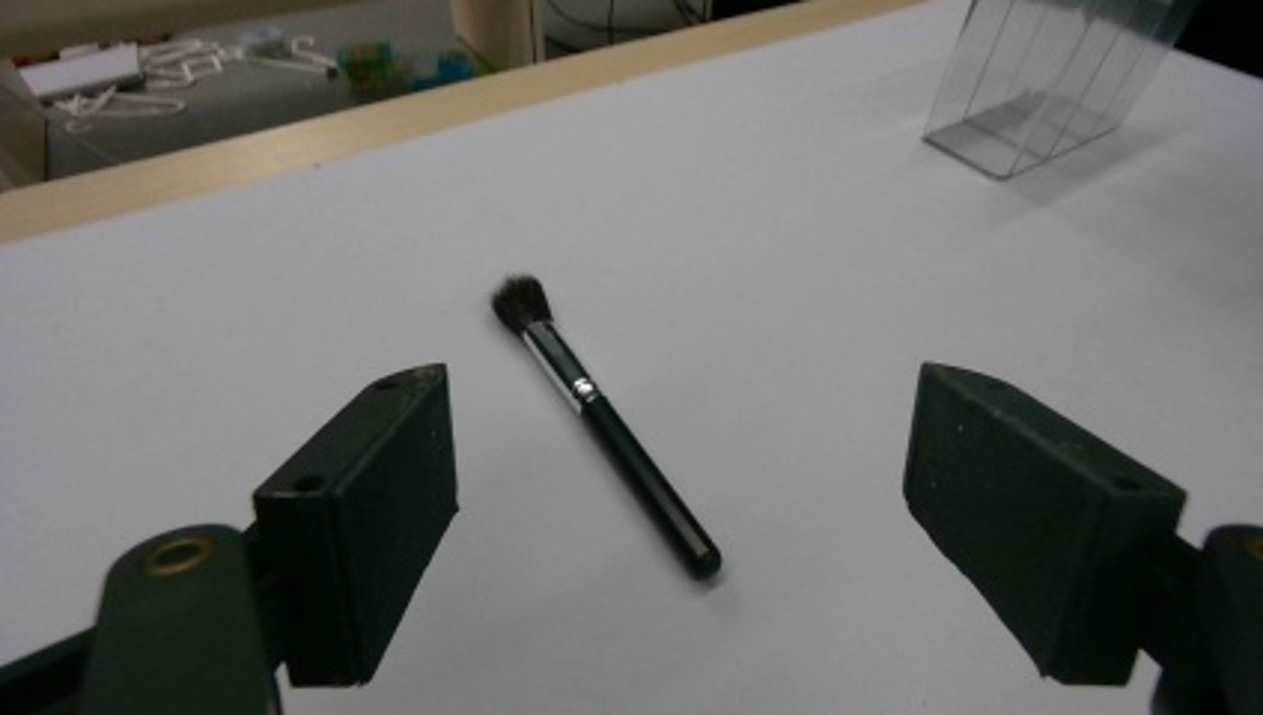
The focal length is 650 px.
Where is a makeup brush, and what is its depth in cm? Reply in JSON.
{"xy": [519, 302], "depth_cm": 27.3}
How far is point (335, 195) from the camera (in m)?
0.331
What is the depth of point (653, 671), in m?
0.180
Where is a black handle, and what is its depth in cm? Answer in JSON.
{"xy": [695, 546], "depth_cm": 19.8}
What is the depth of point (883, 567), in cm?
20.3
